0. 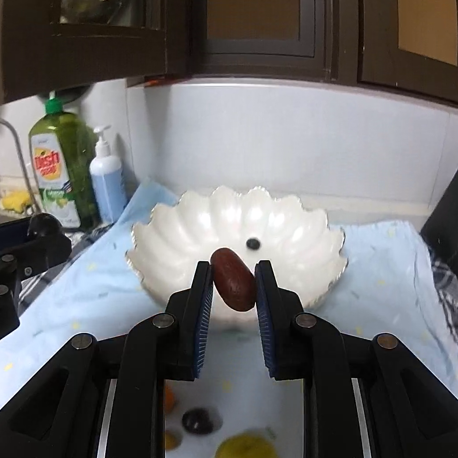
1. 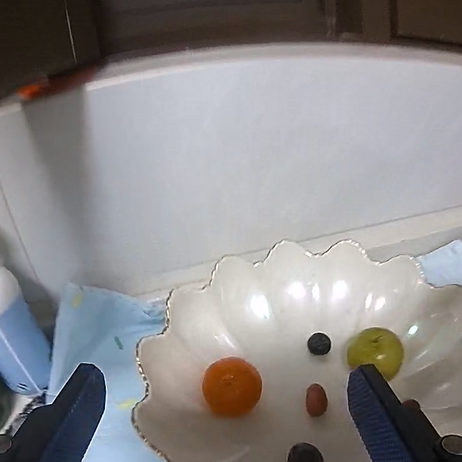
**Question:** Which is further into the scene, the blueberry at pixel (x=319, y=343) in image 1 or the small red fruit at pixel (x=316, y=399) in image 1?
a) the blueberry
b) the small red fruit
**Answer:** a

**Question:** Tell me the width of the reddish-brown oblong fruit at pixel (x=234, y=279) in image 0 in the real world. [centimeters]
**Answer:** 1.7 cm.

